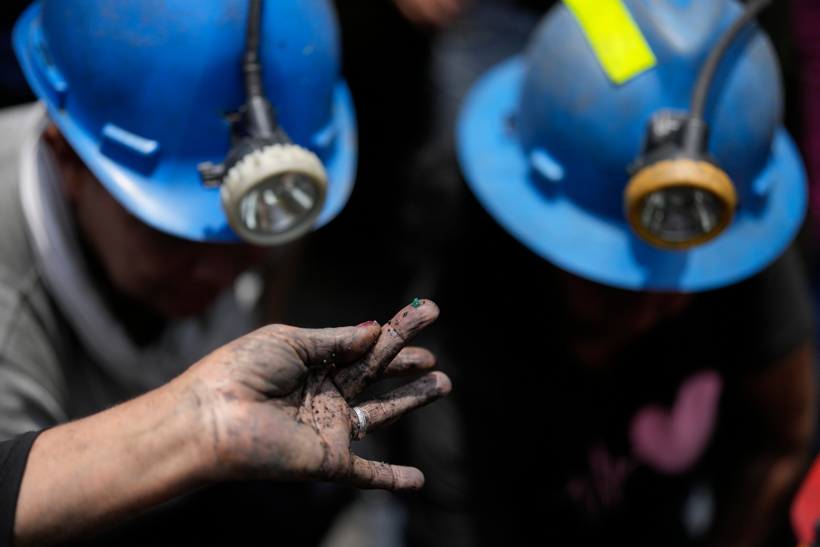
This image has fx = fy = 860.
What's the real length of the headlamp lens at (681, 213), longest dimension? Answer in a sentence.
It's about 5 cm long.

